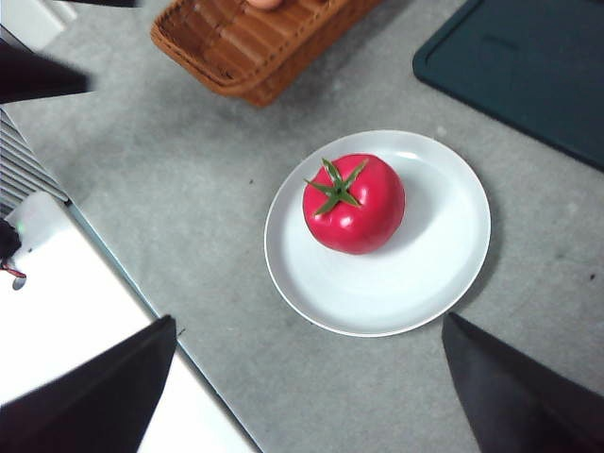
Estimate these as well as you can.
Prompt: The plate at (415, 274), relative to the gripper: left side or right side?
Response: right

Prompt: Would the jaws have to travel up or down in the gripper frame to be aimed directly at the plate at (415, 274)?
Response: down

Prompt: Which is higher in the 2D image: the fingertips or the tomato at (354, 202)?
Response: the tomato at (354, 202)

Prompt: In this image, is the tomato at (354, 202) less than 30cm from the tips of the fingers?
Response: yes

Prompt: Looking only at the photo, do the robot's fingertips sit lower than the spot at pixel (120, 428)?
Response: no

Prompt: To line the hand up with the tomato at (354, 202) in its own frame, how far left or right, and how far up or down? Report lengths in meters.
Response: 0.032m to the right, 0.024m down

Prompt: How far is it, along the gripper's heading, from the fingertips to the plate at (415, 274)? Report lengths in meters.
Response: 0.196m

